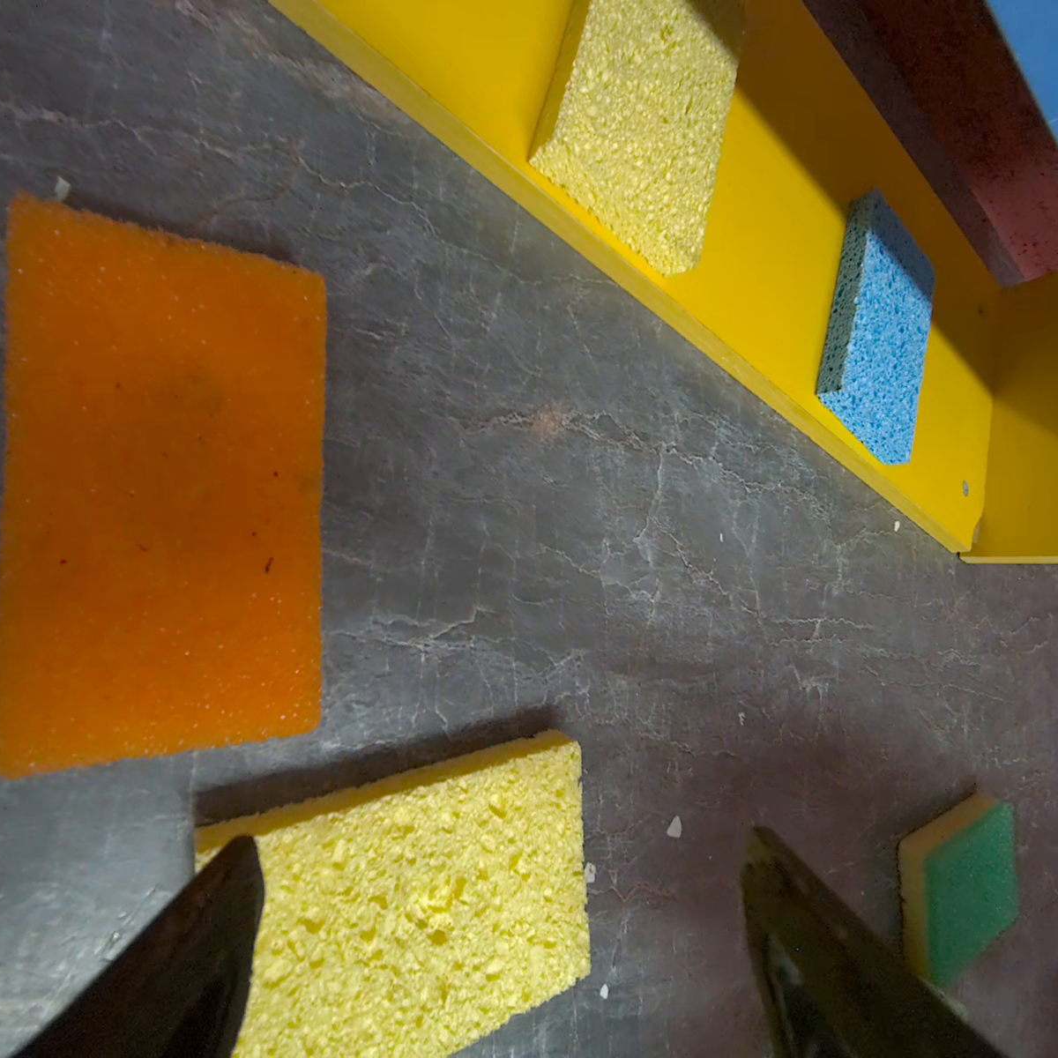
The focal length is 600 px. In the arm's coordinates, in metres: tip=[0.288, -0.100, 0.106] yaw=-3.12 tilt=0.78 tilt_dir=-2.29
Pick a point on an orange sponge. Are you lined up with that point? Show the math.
Orange sponge: at (158, 570)
Where the gripper would land if lowered vertically: (319, 730)
Offset right in the picture ≈ -0.044 m
Offset up in the picture ≈ 0.045 m
Picture right, in the arm's axes = (cos(yaw), sin(yaw)) = (cos(-3.12), sin(-3.12)) = (-1.000, -0.022)
Picture up, in the arm's axes = (-sin(yaw), cos(yaw)) = (0.022, -1.000)
Move = offset right × picture right + offset up × picture up = -0.044 × (-1.000, -0.022) + 0.045 × (0.022, -1.000) = (0.045, -0.044) m
Goal = tip + move = (0.288, -0.100) + (0.045, -0.044) = (0.333, -0.144) m
Length of the move = √(0.045² + (-0.044)²) = 0.063 m
Lined up (within 0.02 m)? 0.063 ≥ 0.02, so no
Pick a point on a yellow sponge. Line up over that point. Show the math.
Yellow sponge: at (628, 137)
Where the gripper would land if lowered vertically: (319, 730)
Offset right in the picture ≈ 0.099 m
Offset up in the picture ≈ 0.193 m
Picture right, in the arm's axes = (cos(yaw), sin(yaw)) = (cos(-3.12), sin(-3.12)) = (-1.000, -0.022)
Picture up, in the arm's axes = (-sin(yaw), cos(yaw)) = (0.022, -1.000)
Move = offset right × picture right + offset up × picture up = 0.099 × (-1.000, -0.022) + 0.193 × (0.022, -1.000) = (-0.095, -0.195) m
Goal = tip + move = (0.288, -0.100) + (-0.095, -0.195) = (0.193, -0.295) m
Length of the move = √((-0.095)² + (-0.195)²) = 0.217 m
Already lined up (within 0.02 m)? 0.217 ≥ 0.02, so no
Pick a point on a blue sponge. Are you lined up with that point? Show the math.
Blue sponge: at (881, 310)
Where the gripper would land if lowered vertically: (319, 730)
Offset right in the picture ≈ 0.286 m
Offset up in the picture ≈ 0.174 m
Picture right, in the arm's axes = (cos(yaw), sin(yaw)) = (cos(-3.12), sin(-3.12)) = (-1.000, -0.022)
Picture up, in the arm's axes = (-sin(yaw), cos(yaw)) = (0.022, -1.000)
Move = offset right × picture right + offset up × picture up = 0.286 × (-1.000, -0.022) + 0.174 × (0.022, -1.000) = (-0.282, -0.180) m
Goal = tip + move = (0.288, -0.100) + (-0.282, -0.180) = (0.006, -0.280) m
Length of the move = √((-0.282)² + (-0.180)²) = 0.335 m
Lined up (within 0.02 m)? 0.335 ≥ 0.02, so no
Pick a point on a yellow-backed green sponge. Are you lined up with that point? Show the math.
Yellow-backed green sponge: at (957, 853)
Where the gripper would land if lowered vertically: (319, 730)
Offset right in the picture ≈ 0.374 m
Offset up in the picture ≈ -0.113 m
Picture right, in the arm's axes = (cos(yaw), sin(yaw)) = (cos(-3.12), sin(-3.12)) = (-1.000, -0.022)
Picture up, in the arm's axes = (-sin(yaw), cos(yaw)) = (0.022, -1.000)
Move = offset right × picture right + offset up × picture up = 0.374 × (-1.000, -0.022) + (-0.113) × (0.022, -1.000) = (-0.376, 0.105) m
Goal = tip + move = (0.288, -0.100) + (-0.376, 0.105) = (-0.088, 0.005) m
Length of the move = √((-0.376)² + 0.105²) = 0.390 m
Lined up (within 0.02 m)? 0.390 ≥ 0.02, so no
